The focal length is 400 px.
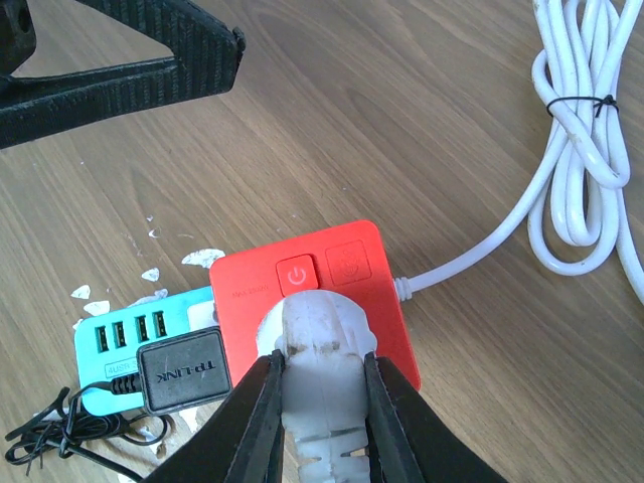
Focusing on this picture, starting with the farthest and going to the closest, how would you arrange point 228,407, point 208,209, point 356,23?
1. point 356,23
2. point 208,209
3. point 228,407

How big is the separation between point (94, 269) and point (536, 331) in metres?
0.261

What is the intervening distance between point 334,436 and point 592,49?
0.249 meters

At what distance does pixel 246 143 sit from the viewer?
0.258 metres

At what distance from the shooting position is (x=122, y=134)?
275 mm

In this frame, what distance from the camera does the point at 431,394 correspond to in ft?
0.656

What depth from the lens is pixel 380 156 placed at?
0.792 ft

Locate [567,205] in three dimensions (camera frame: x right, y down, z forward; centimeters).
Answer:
(12.3, -1.9, 19.7)

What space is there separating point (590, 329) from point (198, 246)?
0.220 m

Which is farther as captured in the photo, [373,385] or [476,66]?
[476,66]

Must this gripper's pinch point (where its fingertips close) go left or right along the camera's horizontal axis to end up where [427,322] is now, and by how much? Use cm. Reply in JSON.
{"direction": "right", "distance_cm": 5.5}

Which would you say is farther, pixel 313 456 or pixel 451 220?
pixel 451 220

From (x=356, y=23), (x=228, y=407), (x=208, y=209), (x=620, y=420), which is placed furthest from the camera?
(x=356, y=23)

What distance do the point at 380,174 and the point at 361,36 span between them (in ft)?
0.347

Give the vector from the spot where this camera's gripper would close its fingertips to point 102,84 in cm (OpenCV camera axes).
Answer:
(-5.6, -7.3, 0.2)

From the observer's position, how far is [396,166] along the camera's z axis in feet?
0.781

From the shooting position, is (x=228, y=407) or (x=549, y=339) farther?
(x=549, y=339)

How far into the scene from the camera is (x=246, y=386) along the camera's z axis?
73 mm

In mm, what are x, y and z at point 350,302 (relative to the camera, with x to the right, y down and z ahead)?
(7, 16, 105)

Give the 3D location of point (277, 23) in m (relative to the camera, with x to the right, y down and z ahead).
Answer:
(-0.034, -0.159, 0.284)

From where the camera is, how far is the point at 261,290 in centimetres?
13.3

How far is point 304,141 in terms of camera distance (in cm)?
25.2

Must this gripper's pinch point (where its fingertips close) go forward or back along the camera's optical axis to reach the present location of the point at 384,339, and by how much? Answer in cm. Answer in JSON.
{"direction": "forward", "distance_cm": 2.7}

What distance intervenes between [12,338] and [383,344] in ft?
0.803

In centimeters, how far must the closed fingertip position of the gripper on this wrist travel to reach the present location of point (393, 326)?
3.6

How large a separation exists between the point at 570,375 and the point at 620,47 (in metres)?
0.170

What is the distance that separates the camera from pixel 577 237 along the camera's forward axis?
193 mm
